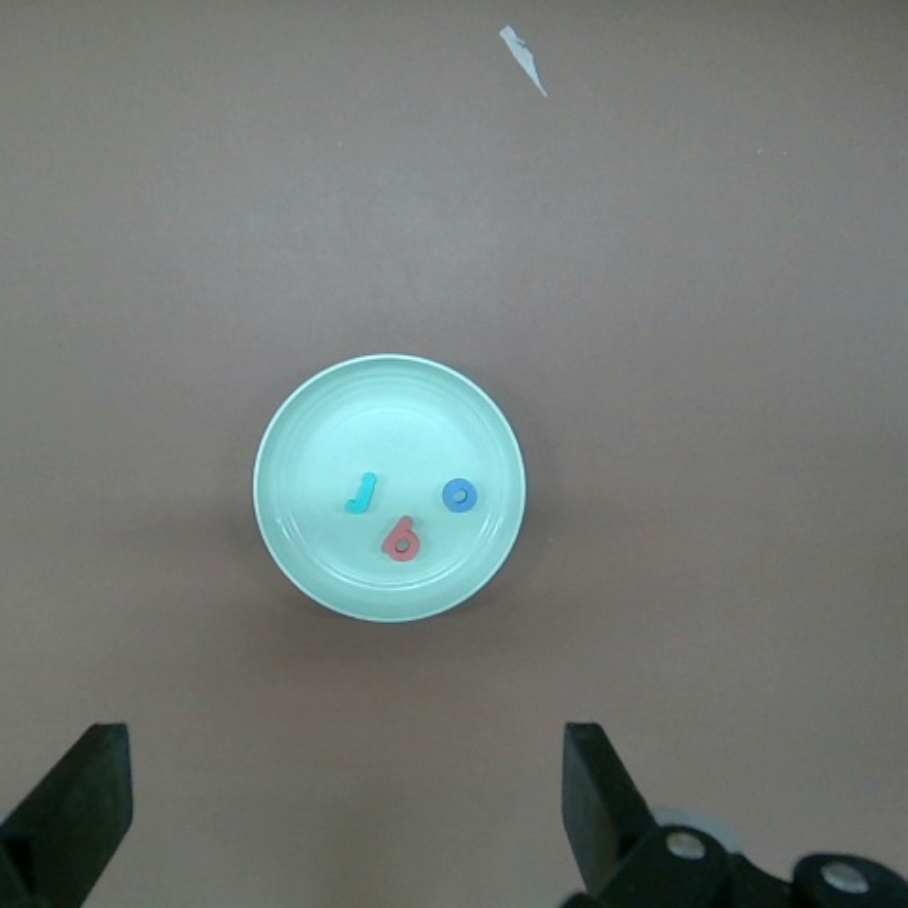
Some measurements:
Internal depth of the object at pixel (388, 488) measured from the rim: 0.9 inches
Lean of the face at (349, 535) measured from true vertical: 87 degrees
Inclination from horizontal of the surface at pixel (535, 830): 0 degrees
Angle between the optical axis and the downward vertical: 9 degrees
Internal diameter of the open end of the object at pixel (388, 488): 7.3 inches
